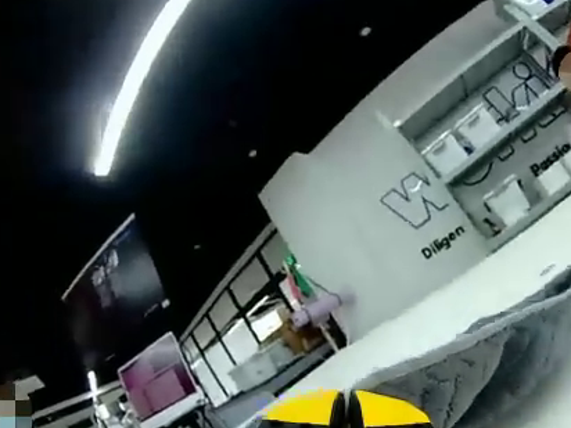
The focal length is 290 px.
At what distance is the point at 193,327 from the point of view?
18.845ft

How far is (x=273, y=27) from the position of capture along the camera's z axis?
1.93 metres

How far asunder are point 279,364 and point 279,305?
1798mm

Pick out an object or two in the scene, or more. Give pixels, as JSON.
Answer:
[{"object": "towel", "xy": [489, 363]}]

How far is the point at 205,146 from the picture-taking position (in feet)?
8.76

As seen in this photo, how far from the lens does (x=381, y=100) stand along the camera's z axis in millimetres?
2797

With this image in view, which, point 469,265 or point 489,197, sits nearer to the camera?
point 489,197

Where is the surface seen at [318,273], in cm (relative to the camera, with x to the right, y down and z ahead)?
(33.8, 62.3, 302.1)

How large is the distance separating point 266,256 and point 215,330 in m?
2.13

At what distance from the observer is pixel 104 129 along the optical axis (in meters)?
1.62

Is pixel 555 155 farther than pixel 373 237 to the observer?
No

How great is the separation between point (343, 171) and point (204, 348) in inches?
184.12

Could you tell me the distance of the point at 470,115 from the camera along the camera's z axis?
1693mm

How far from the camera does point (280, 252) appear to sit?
423.0 cm

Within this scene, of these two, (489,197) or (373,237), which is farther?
(373,237)

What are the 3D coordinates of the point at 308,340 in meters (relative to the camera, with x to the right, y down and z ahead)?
(0.207, 1.275, 2.789)

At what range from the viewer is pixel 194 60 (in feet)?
6.21

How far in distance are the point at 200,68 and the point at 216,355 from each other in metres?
5.15
